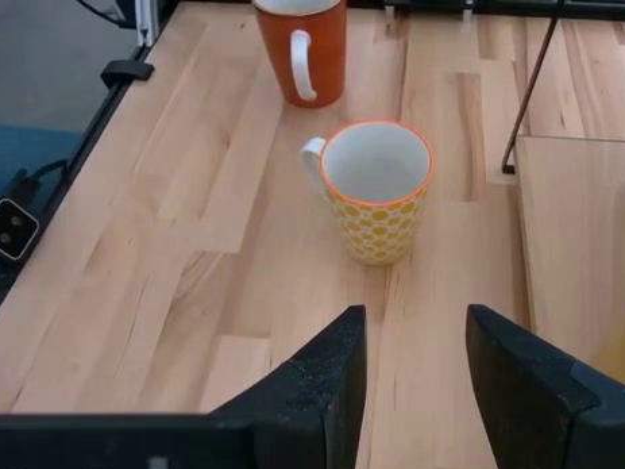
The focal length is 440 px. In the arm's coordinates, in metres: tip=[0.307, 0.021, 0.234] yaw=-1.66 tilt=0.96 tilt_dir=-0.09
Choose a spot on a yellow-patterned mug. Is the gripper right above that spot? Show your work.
Yellow-patterned mug: pixel (370, 166)
Spot straight below the gripper: (396, 466)
Offset right in the image ≈ -0.019 m
Offset up in the image ≈ 0.216 m
Image right, in the arm's axes = (cos(yaw), sin(yaw)) = (cos(-1.66), sin(-1.66)) = (-0.089, -0.996)
Image up, in the arm's axes = (-sin(yaw), cos(yaw)) = (0.996, -0.089)
Move = offset right · image right + offset up · image up = -0.019 · (-0.089, -0.996) + 0.216 · (0.996, -0.089) = (0.217, 0.000) m
Target = tip + move = (0.307, 0.021) + (0.217, 0.000) = (0.524, 0.021) m
Length of the move = √(0.217² + 0.000²) = 0.217 m
Lined up (within 0.02 m)? 0.217 ≥ 0.02, so no
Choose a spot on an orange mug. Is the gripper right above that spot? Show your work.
Orange mug: pixel (304, 25)
Spot straight below the gripper: (396, 466)
Offset right in the image ≈ -0.082 m
Offset up in the image ≈ 0.356 m
Image right, in the arm's axes = (cos(yaw), sin(yaw)) = (cos(-1.66), sin(-1.66)) = (-0.089, -0.996)
Image up, in the arm's axes = (-sin(yaw), cos(yaw)) = (0.996, -0.089)
Move = offset right · image right + offset up · image up = -0.082 · (-0.089, -0.996) + 0.356 · (0.996, -0.089) = (0.362, 0.050) m
Target = tip + move = (0.307, 0.021) + (0.362, 0.050) = (0.669, 0.071) m
Length of the move = √(0.362² + 0.050²) = 0.365 m
Lined up (within 0.02 m)? 0.365 ≥ 0.02, so no
